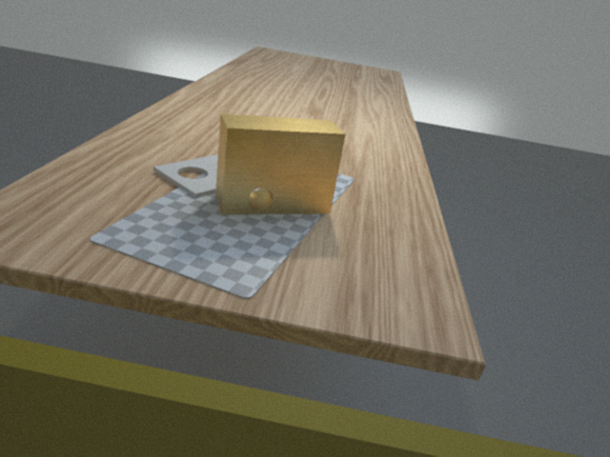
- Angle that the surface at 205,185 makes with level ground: 1°
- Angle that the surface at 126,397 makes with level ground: 90°
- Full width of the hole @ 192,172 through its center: 5.3 cm
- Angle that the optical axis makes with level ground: 28°
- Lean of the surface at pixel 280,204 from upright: 0°
